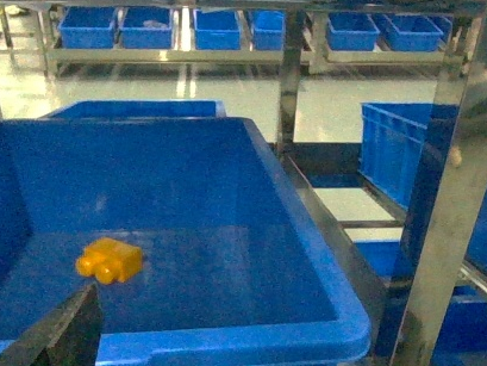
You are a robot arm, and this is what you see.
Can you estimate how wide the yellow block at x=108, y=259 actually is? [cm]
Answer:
7.2 centimetres
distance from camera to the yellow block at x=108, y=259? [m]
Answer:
0.580 metres
